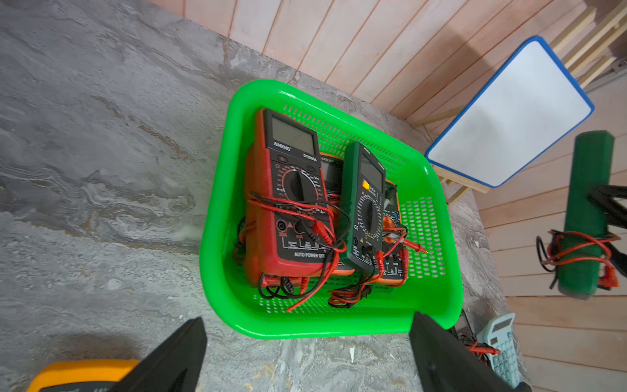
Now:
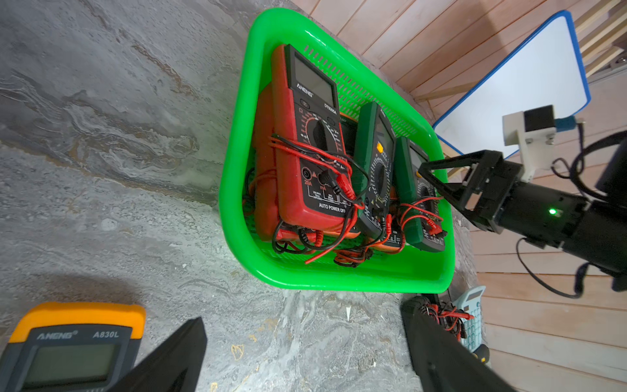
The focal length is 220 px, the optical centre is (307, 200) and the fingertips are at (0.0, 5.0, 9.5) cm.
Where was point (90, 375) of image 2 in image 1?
out of view
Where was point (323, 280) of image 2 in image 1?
[307, 327]
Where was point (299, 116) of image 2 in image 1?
[275, 171]
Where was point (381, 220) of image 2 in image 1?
[372, 258]
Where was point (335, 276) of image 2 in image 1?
[320, 322]
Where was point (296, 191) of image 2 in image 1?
[270, 244]
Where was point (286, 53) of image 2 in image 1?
[264, 117]
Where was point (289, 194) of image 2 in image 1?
[266, 246]
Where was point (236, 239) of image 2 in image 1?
[214, 296]
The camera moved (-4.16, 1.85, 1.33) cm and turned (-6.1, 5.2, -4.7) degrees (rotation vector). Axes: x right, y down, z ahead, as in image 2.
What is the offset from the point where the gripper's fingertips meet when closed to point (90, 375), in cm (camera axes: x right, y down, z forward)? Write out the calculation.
In image 1: out of view, so can't triangulate
Depth ~ 14.9 cm
Right of the camera ~ -14.8 cm
Down from the camera ~ 11.2 cm
From the fingertips = (right, down, depth) - fingertips = (-14.8, 11.2, 14.9) - (0.0, 5.0, 9.5) = (-14.8, 6.2, 5.4) cm
Between the fingers? no
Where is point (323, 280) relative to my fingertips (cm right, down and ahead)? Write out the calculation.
In image 1: (307, 327)
Lens distortion: small
Corrected for the turn = (307, 327) rotated by (6.1, -5.2, 4.7) degrees = (278, 297)
Disparity in x = 278 - 323 = -45 px
Pixels from centre = 278 - 307 = -29 px
Depth = (focal length * move right - pixels from centre * move ahead) / disparity = (220 * (-4.16) - (-29) * 1.33) / (-45) = (-915.2 - (-38.57)) / (-45) = -876.63 / (-45) = 19.5 cm
Right of the camera ~ 1.4 cm
Down from the camera ~ 6.7 cm
From the fingertips = (right, down, depth) - fingertips = (1.4, 6.7, 19.5) - (0.0, 5.0, 9.5) = (1.4, 1.7, 10.0) cm
Between the fingers? no
